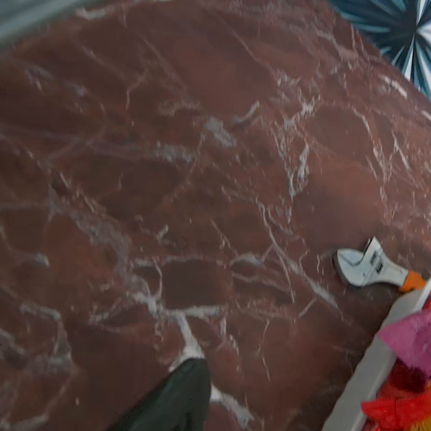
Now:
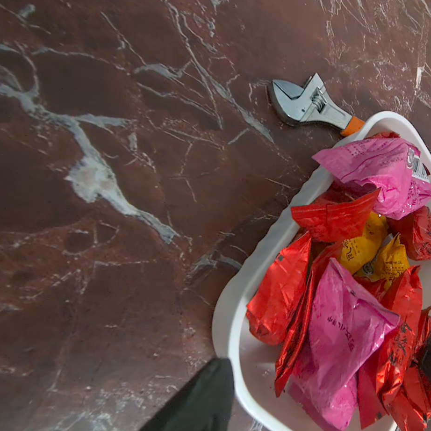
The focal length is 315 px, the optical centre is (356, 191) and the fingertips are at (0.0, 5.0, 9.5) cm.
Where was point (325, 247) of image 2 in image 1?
out of view
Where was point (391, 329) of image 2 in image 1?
out of view
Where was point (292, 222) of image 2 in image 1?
[360, 413]
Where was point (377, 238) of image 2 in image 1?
out of view
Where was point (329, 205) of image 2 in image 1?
[398, 400]
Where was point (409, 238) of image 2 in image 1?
out of view
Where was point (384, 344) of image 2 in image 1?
out of view
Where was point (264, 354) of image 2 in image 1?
out of view
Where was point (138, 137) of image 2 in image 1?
[227, 322]
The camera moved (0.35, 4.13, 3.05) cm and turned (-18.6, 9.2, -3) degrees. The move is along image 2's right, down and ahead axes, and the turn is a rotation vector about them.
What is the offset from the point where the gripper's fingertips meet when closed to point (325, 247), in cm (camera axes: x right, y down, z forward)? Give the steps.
Same point in image 1: out of view, so can't triangulate
Depth by eye ≈ 20.5 cm
Right of the camera ≈ -2.0 cm
Down from the camera ≈ 3.4 cm
Offset = (right, down, depth) - fingertips = (-2.0, 3.4, 20.5) - (0.0, 5.0, 9.5) = (-2.0, -1.6, 11.0) cm
Between the fingers? no
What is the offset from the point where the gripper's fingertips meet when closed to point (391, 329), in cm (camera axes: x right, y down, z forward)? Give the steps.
Same point in image 1: out of view, so can't triangulate
Depth by eye ≈ 17.8 cm
Right of the camera ≈ 2.0 cm
Down from the camera ≈ 7.3 cm
Offset = (right, down, depth) - fingertips = (2.0, 7.3, 17.8) - (0.0, 5.0, 9.5) = (2.0, 2.3, 8.3) cm
Between the fingers? no
